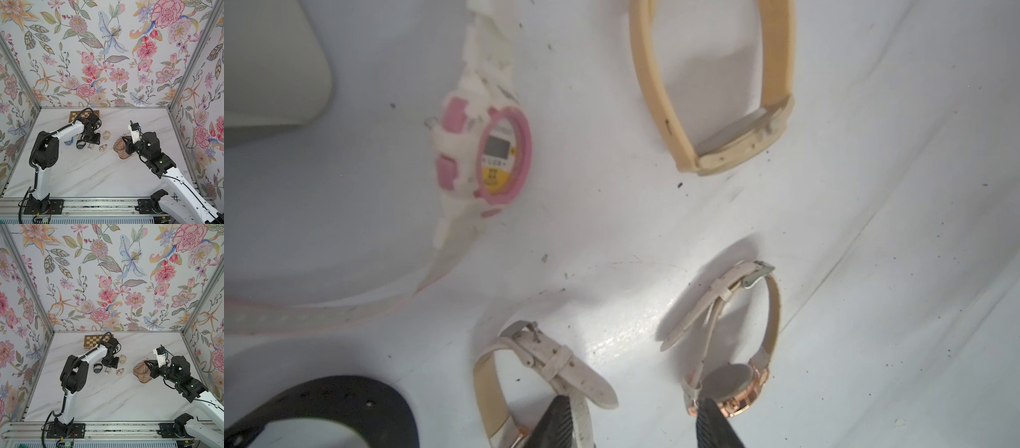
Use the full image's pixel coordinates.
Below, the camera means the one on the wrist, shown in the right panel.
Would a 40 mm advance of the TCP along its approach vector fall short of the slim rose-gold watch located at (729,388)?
no
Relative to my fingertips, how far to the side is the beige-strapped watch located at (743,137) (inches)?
right 1.1 in
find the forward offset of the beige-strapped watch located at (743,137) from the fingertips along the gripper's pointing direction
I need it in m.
0.025 m
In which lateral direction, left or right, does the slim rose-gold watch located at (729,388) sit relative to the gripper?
right
